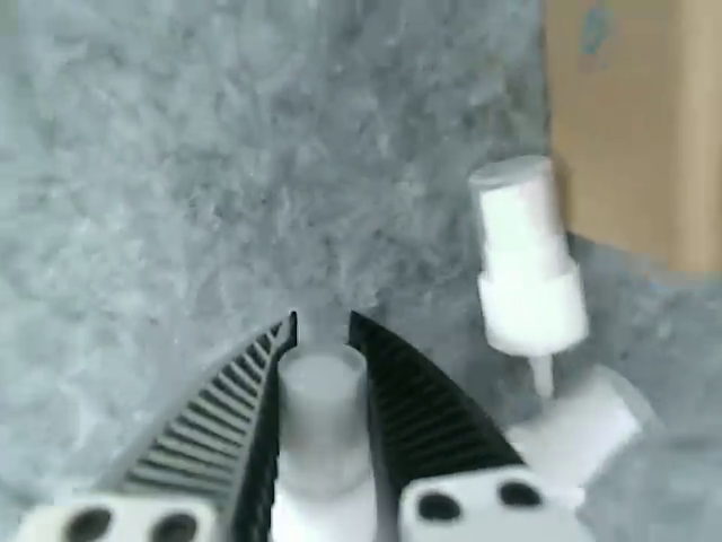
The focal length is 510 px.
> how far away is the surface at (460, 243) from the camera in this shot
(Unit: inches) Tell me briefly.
Close to 5.0 in.
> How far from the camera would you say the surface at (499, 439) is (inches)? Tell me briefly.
It's roughly 3.6 in from the lens.
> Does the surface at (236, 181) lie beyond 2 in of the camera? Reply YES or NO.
YES
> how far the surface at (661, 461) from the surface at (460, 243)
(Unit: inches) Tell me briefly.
About 3.3 in.
